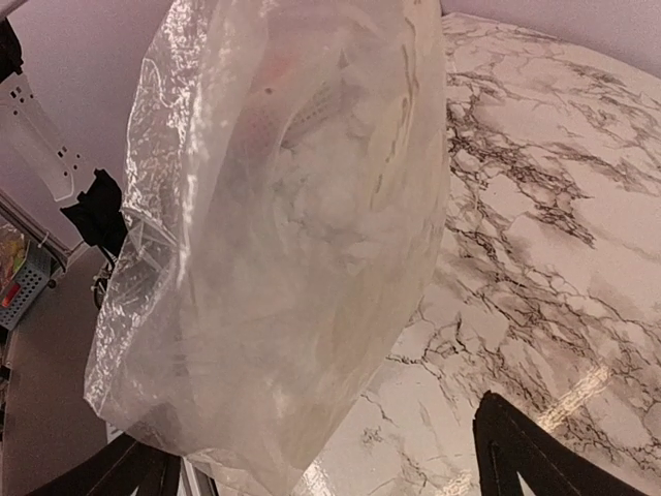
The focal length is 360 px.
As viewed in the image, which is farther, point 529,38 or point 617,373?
point 529,38

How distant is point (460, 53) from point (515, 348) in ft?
1.582

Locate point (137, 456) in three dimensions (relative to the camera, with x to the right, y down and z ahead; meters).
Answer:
(-0.046, 0.052, 0.069)

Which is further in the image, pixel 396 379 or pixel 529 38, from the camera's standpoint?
pixel 529 38

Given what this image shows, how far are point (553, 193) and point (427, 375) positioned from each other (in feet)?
0.673

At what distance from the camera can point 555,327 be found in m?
0.221

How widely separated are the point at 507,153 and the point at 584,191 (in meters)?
0.095

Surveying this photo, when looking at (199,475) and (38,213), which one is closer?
(199,475)

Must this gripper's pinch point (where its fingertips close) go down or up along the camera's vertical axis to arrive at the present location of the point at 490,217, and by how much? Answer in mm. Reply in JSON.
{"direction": "up", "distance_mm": 77}

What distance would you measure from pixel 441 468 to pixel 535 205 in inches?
9.37

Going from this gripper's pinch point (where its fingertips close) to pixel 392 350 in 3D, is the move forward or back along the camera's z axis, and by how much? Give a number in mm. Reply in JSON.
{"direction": "forward", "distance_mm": 176}

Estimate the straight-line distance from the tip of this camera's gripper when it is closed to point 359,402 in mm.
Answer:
177

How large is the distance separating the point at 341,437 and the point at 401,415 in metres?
0.048

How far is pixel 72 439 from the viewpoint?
347 mm

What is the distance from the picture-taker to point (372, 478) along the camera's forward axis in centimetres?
21.3

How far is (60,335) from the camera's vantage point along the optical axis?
19.80 inches

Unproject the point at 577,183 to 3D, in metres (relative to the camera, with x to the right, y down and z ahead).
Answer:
(0.246, -0.059, 0.278)

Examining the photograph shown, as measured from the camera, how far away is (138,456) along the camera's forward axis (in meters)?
0.070

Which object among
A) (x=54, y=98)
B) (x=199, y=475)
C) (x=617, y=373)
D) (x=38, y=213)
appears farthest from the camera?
(x=38, y=213)

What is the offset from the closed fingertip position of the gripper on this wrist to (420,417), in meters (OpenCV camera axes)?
(0.070, 0.072, 0.134)

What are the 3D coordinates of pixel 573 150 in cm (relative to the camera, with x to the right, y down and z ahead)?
(26.4, -9.9, 30.0)

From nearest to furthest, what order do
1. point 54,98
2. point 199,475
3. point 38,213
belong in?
point 199,475, point 54,98, point 38,213

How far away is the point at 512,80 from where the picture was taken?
15.94 inches

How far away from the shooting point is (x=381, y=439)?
0.229 m

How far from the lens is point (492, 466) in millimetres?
82

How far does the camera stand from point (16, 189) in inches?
21.61
